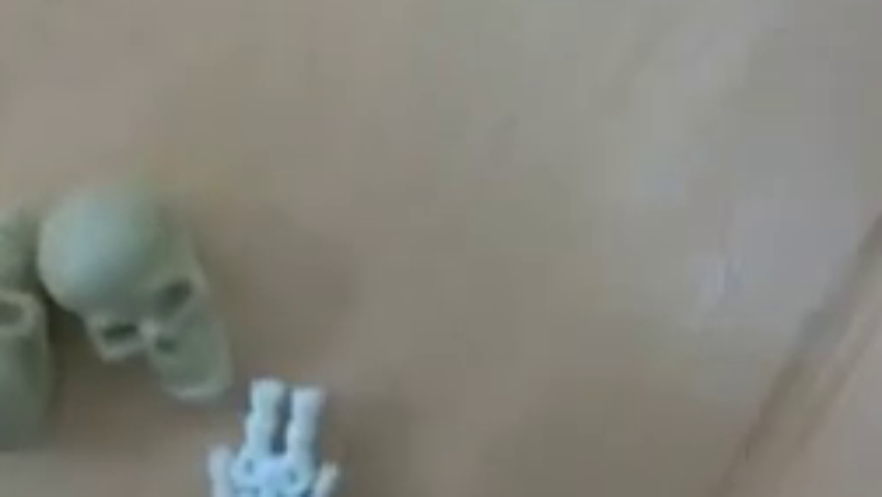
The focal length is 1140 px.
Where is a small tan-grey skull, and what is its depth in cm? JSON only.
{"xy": [124, 278], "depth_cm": 15.2}
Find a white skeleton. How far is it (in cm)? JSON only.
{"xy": [271, 481], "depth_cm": 16.5}
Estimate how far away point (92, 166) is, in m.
0.17
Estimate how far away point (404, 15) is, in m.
0.16
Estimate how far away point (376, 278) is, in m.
0.17
